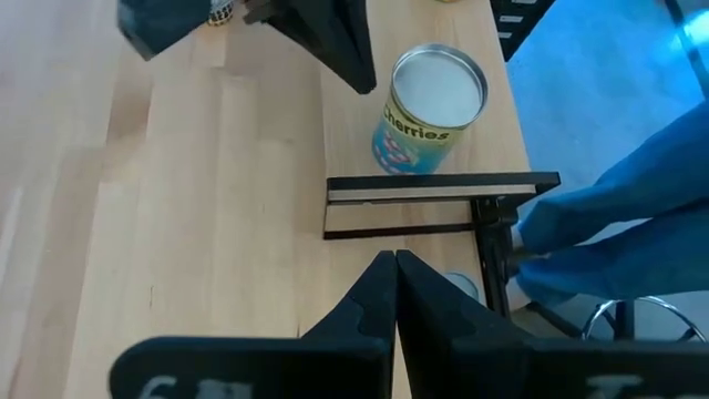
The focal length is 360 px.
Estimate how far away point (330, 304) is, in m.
0.426
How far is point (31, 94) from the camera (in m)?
0.463
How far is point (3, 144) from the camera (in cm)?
43.8
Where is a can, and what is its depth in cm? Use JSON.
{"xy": [437, 99], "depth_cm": 24.4}
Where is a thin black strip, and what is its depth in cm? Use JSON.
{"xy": [680, 27], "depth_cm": 178.1}
